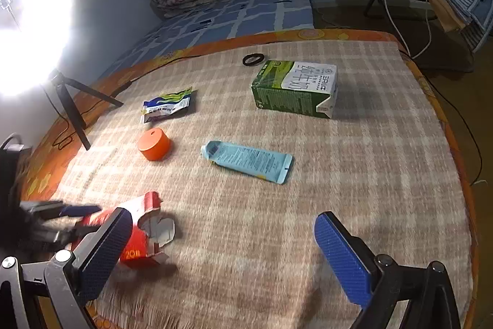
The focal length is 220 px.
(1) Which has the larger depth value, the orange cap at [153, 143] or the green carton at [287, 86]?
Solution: the orange cap
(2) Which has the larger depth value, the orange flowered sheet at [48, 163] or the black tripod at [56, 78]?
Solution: the orange flowered sheet
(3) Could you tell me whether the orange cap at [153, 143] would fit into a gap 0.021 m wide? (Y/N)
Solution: N
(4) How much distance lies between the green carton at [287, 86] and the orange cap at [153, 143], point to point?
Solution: 19.5 cm
